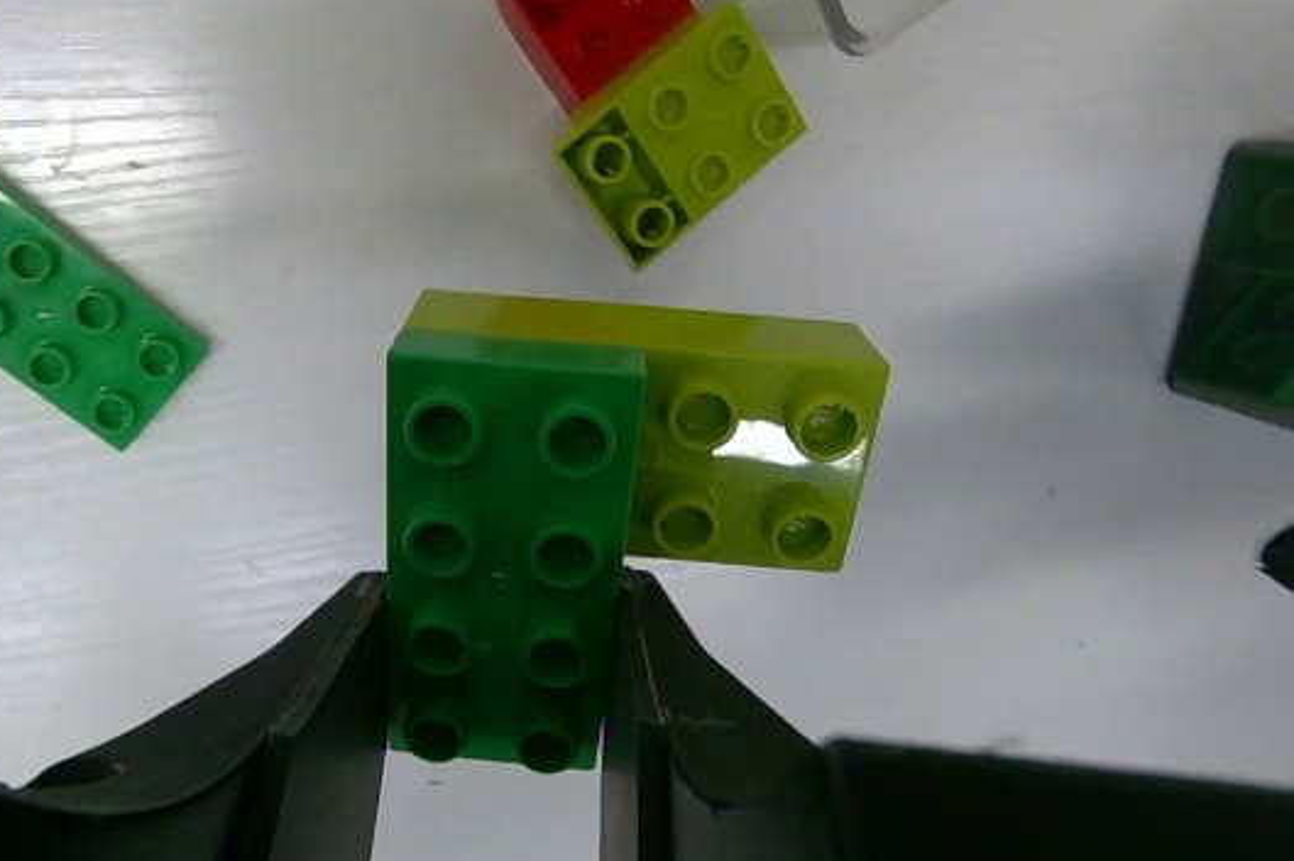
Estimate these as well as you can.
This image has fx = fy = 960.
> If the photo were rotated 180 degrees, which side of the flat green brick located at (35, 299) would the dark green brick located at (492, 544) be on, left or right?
left
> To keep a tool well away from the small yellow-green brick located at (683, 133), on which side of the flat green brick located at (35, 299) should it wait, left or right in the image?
left
